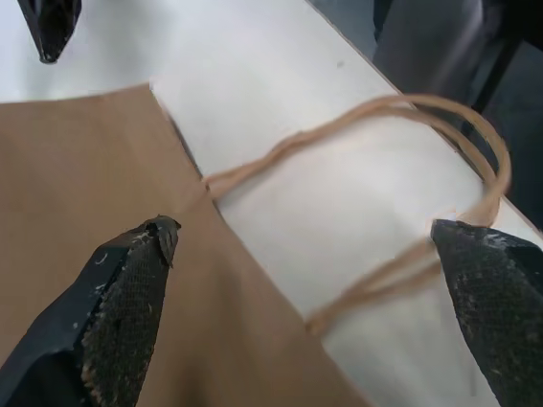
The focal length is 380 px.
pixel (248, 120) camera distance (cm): 17.7
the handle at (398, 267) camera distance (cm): 12.9
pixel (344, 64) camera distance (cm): 16.6
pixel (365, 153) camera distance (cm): 15.0
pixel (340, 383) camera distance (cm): 12.4
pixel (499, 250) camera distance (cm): 7.4
